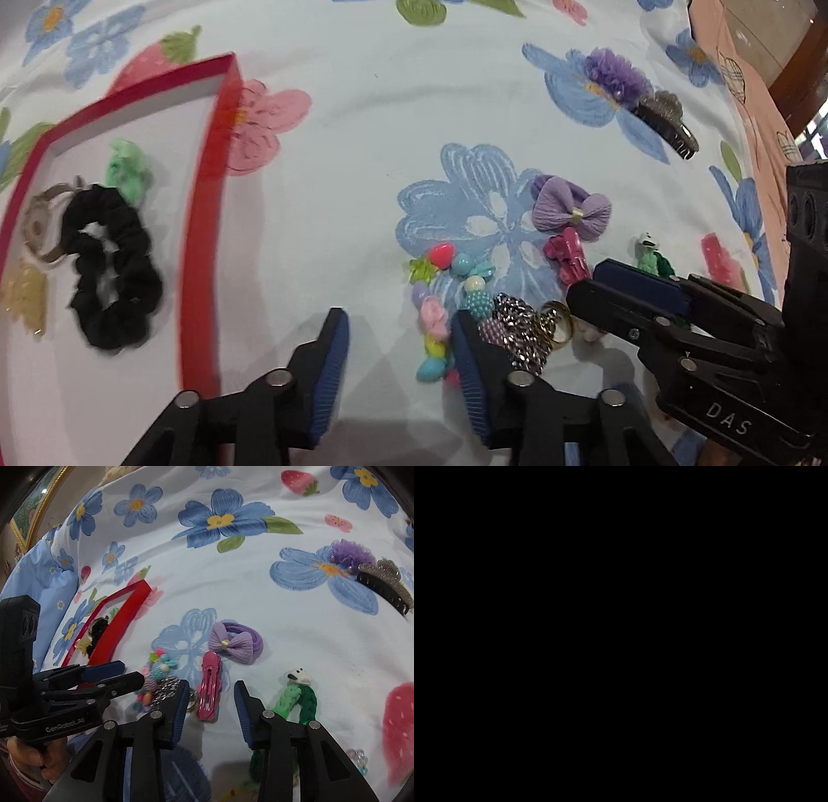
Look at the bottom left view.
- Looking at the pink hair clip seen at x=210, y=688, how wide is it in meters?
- 0.018 metres
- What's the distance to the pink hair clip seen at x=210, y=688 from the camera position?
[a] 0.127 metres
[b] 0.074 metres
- [a] 0.127 metres
